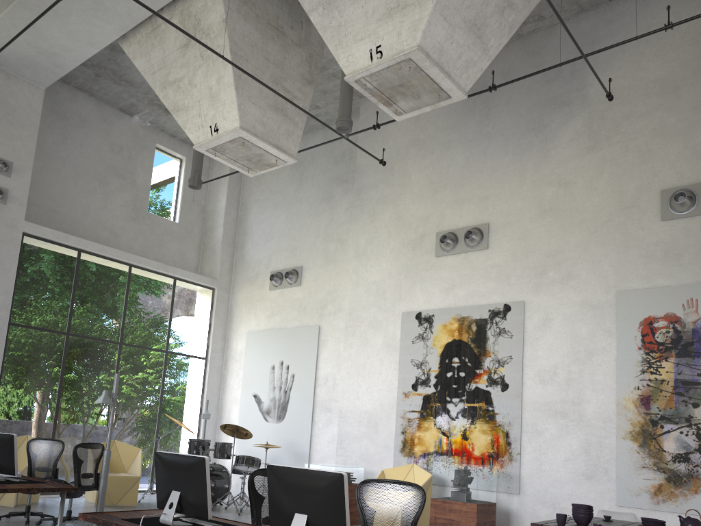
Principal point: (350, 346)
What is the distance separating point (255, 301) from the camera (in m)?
14.5

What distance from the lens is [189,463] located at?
184 inches

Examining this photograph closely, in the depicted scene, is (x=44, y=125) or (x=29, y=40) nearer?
(x=29, y=40)

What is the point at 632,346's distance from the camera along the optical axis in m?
8.44

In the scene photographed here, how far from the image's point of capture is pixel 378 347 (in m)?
11.3

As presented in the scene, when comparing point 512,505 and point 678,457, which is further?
point 512,505

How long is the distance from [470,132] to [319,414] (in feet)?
20.4

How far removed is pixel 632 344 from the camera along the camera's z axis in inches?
333

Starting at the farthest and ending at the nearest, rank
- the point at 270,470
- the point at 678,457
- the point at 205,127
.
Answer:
the point at 205,127 > the point at 678,457 > the point at 270,470

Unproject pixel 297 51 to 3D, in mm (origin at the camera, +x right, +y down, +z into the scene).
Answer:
(-858, -4766, 9720)

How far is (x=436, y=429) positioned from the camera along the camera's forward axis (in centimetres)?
1021

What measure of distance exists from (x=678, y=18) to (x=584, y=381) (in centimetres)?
547

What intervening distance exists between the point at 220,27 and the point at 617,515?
28.3ft

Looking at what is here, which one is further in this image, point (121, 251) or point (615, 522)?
point (121, 251)

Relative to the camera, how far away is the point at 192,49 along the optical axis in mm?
9104

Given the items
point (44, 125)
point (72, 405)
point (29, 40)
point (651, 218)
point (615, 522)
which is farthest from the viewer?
point (72, 405)

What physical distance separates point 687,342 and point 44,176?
12183 millimetres

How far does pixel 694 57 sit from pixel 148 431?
1194 inches

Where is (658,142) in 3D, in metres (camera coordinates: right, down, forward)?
(4.45, -2.95, 8.70)

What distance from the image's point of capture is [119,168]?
1375 cm

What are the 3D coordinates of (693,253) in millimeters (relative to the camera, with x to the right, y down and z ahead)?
(4660, -1270, 8162)

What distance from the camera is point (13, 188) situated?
11190mm

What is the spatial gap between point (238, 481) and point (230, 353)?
310cm
